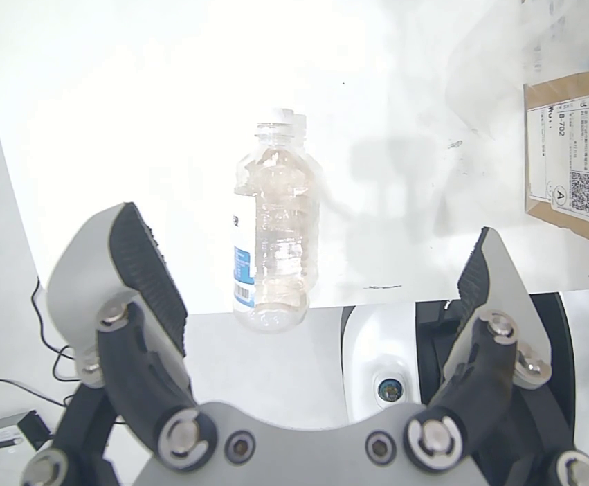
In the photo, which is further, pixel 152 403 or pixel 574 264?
pixel 574 264

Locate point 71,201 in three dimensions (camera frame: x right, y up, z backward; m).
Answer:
(-0.226, 0.042, -0.338)

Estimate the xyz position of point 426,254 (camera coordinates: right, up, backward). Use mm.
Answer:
(123, -11, -304)

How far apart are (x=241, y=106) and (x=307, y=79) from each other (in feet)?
0.20

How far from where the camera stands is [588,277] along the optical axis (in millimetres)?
290

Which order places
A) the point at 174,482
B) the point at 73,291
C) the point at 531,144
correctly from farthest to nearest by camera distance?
the point at 531,144 → the point at 73,291 → the point at 174,482

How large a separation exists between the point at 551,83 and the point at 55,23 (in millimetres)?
427

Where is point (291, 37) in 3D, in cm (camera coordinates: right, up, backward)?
(-0.3, 17.4, -26.5)

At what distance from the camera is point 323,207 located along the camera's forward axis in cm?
30.3

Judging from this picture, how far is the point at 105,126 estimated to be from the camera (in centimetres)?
30.8

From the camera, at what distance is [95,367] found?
8.6 centimetres

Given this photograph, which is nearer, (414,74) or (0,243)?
(414,74)

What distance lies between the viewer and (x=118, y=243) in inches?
3.94

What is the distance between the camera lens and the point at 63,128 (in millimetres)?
315

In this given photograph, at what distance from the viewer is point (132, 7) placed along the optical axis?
275mm

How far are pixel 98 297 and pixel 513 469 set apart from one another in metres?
0.11

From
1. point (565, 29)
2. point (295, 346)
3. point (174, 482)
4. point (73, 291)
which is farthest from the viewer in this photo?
point (295, 346)

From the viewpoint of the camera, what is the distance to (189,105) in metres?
0.29

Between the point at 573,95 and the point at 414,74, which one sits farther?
the point at 414,74

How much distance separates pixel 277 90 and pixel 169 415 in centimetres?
26.9

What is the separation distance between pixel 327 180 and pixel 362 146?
43 mm

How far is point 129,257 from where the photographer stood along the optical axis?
10.2 centimetres

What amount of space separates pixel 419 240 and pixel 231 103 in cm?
21.1
